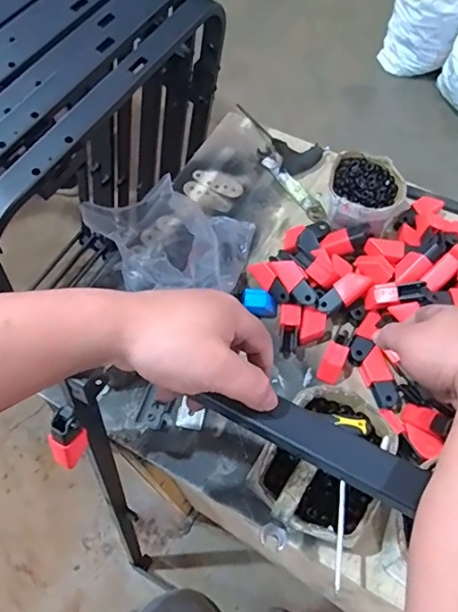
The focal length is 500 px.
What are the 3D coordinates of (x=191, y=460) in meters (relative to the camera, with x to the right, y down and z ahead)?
(-0.048, 0.200, 0.643)

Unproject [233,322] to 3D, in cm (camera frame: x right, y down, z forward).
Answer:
(0.3, 1.2, 34.3)

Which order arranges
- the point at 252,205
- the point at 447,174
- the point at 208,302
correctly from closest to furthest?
1. the point at 208,302
2. the point at 252,205
3. the point at 447,174

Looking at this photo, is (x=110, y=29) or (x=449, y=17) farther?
(x=449, y=17)

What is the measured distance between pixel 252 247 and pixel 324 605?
96.0 cm

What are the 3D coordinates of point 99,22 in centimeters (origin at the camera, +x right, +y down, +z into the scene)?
(-15.8, -34.5, 60.8)

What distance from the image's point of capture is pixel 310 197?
0.835 metres

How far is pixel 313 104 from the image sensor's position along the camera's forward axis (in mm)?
2199

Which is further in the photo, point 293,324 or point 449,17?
point 449,17

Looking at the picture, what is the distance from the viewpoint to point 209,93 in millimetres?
809

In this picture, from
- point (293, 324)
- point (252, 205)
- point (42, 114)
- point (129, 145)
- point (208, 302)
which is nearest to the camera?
point (208, 302)

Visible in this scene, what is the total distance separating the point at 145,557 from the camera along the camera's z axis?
124.1 centimetres

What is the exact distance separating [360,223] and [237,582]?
37.80 inches

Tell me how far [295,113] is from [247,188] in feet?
4.956

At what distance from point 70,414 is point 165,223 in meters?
0.379

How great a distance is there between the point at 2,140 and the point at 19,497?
112.7 centimetres

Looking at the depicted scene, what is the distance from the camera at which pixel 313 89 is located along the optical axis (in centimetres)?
220.9

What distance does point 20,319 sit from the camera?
295mm

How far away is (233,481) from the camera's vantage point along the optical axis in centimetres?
62.7

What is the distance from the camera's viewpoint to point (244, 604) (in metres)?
1.230

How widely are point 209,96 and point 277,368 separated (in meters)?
0.455

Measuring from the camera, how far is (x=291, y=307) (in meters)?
0.721
